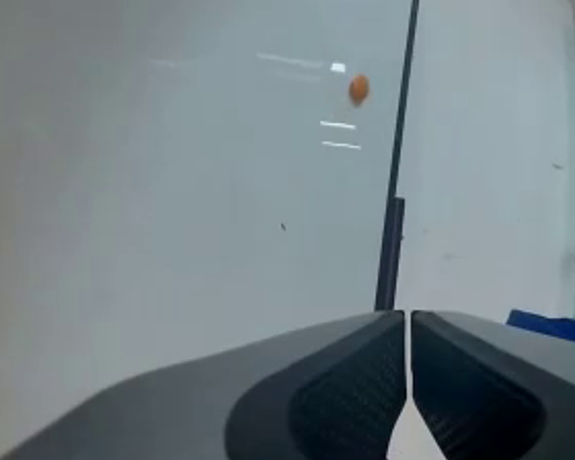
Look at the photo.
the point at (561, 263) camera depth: 108 cm
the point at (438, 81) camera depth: 85 cm
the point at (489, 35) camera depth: 87 cm
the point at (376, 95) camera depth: 38 cm
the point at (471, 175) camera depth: 92 cm
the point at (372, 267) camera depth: 44 cm
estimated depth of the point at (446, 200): 91 cm
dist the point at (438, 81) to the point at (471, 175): 36 cm
